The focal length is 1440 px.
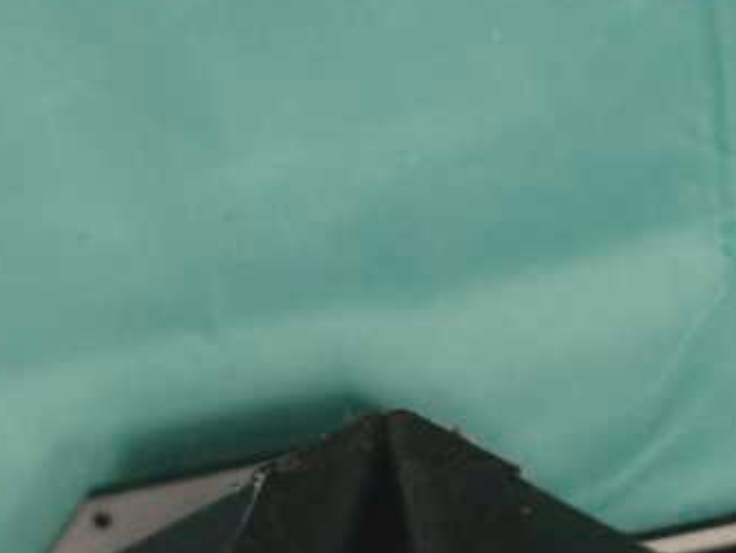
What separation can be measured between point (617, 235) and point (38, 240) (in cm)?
13.1

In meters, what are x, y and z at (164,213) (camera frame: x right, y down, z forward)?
(-0.045, -0.014, 0.323)

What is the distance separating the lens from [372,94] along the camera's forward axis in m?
0.32

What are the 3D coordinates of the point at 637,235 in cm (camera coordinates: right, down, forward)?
(6.2, -0.9, 32.9)

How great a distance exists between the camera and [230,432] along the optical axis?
0.34 m

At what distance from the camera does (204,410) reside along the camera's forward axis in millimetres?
340

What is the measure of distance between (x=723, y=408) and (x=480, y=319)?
6.4 cm

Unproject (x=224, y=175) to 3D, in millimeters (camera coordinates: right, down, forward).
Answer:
(-32, -22, 321)

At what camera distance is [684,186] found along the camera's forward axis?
32.5cm

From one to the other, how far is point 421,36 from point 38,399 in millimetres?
122

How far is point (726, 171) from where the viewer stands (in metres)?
0.32

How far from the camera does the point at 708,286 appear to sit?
333 millimetres

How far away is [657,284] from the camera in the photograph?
333 millimetres

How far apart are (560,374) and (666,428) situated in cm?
3.0

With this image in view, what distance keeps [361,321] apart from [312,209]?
29 mm

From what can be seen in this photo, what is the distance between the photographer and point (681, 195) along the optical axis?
1.069 ft

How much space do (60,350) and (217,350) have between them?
3.6 centimetres

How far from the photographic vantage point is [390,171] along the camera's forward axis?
32.2cm
